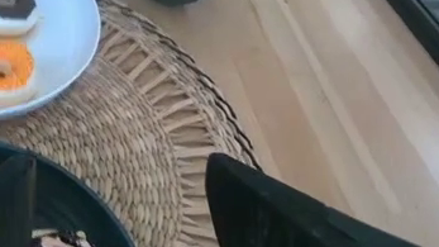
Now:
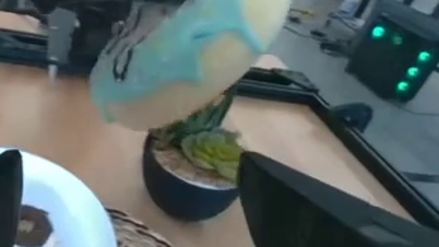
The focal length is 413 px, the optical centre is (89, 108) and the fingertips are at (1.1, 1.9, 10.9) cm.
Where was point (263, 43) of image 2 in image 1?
out of view
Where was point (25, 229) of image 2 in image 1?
[9, 4]
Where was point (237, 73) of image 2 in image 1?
out of view
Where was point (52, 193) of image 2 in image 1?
out of view
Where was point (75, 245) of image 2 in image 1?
[59, 21]
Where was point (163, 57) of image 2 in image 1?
out of view
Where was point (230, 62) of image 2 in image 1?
out of view
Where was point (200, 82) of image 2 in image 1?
out of view
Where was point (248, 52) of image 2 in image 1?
out of view
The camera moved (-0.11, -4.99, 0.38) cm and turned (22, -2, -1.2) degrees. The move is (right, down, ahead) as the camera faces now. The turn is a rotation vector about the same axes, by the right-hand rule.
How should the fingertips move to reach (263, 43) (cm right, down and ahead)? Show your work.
Match in image 1: out of view, so can't triangulate
Depth ≈ 12.9 cm
Right of the camera = (x - centre x) · depth / focal length = (263 - 89) · 12.9 / 413 = 5.4 cm
Down from the camera = (y - centre y) · depth / focal length = (43 - 108) · 12.9 / 413 = -2.0 cm
Offset = (right, down, depth) - fingertips = (5.4, -2.0, 12.9) - (1.1, 1.9, 10.9) = (4.3, -3.9, 2.0) cm
Would closing now pinch that exact spot? no
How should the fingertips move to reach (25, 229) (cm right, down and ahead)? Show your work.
Match in image 1: (9, 4)
Lens distortion: small
Without the rotation = (9, 4) rotated by (-22, 2, 1.2) degrees = (26, 164)
Shift in y = 164 - 229 = -65 px
Pixels from centre = 164 - 108 = 56 px
Depth = (focal length · move down - pixels from centre · move ahead) / shift = (413 · (-4.99) - 56 · 0.38) / (-65) = (-2060.87 - 21.28) / (-65) = -2082.15 / (-65) = 32.0 cm
Right of the camera = (x - centre x) · depth / focal length = (25 - 89) · 32.0 / 413 = -5.0 cm
Down from the camera = (y - centre y) · depth / focal length = (229 - 108) · 32.0 / 413 = 9.4 cm
Offset = (right, down, depth) - fingertips = (-5.0, 9.4, 32.0) - (1.1, 1.9, 10.9) = (-6.1, 7.5, 21.1) cm
Would closing now pinch that exact spot? no
